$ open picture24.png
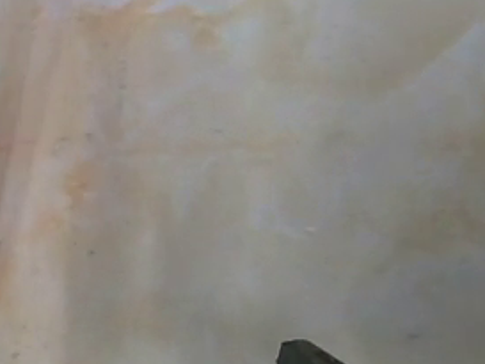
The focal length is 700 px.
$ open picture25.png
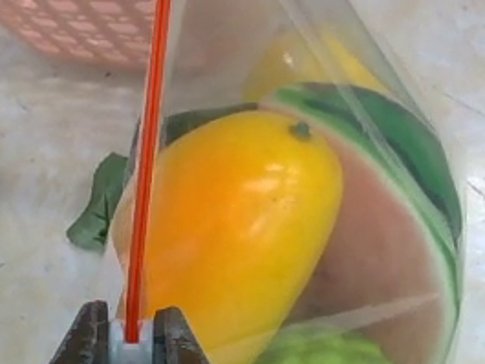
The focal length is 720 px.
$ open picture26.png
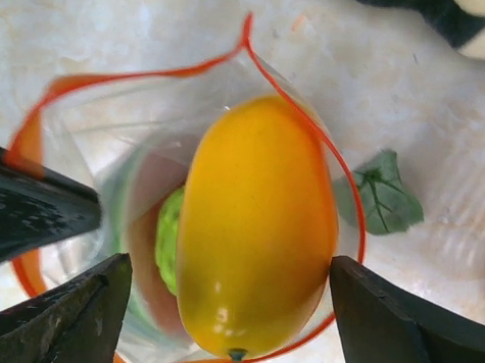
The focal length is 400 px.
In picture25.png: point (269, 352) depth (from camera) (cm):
24.8
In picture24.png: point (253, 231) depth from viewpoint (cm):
18.8
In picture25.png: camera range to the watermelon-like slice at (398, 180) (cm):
25.1
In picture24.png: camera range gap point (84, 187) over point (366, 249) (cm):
4.0
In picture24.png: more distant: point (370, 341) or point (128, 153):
point (128, 153)
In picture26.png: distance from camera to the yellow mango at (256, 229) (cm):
13.5
